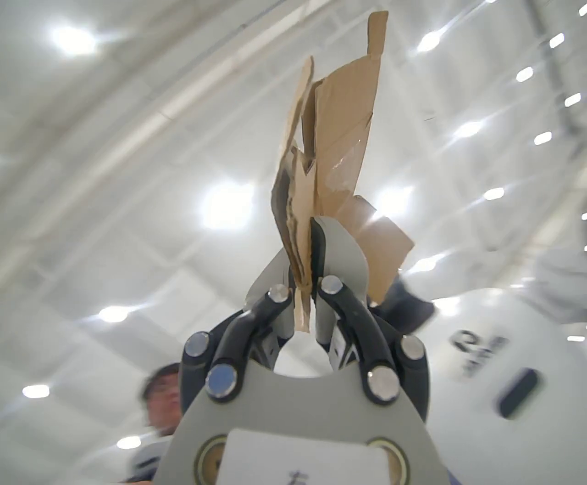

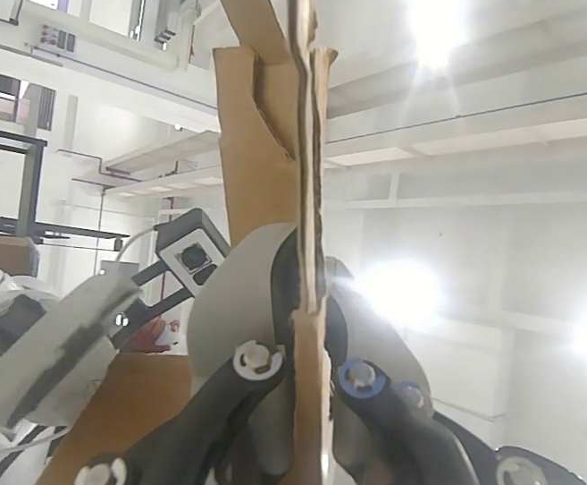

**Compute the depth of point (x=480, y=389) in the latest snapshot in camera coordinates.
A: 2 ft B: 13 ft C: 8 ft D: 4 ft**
B

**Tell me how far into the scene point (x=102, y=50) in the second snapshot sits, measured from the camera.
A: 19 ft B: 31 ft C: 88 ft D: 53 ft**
A

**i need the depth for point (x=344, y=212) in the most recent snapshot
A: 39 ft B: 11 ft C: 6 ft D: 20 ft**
D

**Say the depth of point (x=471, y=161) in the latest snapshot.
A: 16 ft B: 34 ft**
A

